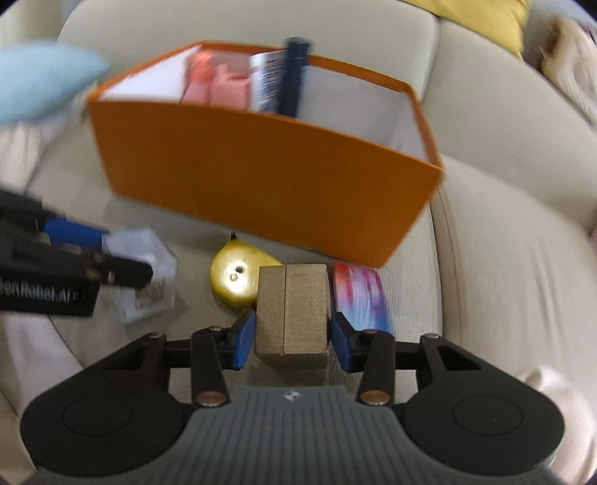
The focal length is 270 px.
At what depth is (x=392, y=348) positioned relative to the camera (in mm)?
82

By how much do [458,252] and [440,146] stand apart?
284mm

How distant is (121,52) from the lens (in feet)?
1.368

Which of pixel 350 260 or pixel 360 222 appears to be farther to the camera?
pixel 350 260

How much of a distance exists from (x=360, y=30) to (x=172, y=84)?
13.32 inches

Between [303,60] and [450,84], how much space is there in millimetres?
325

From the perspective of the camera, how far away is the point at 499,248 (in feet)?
0.982

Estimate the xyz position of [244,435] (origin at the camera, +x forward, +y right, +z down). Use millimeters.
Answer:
(44, -9, 35)

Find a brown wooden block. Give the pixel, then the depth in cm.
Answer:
[293, 309], 14.5 cm

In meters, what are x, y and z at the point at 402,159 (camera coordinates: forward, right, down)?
(0.157, 0.069, -0.056)

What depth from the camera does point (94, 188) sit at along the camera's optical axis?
26.2 cm

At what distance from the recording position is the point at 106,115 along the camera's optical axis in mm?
174

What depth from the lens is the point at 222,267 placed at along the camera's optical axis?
0.209 metres

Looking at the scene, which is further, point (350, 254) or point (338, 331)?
point (350, 254)

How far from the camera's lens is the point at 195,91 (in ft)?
1.010

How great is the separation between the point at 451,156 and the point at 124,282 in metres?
0.567

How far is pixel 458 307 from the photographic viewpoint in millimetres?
249

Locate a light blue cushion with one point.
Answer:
[41,78]

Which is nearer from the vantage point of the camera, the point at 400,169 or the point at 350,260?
the point at 400,169
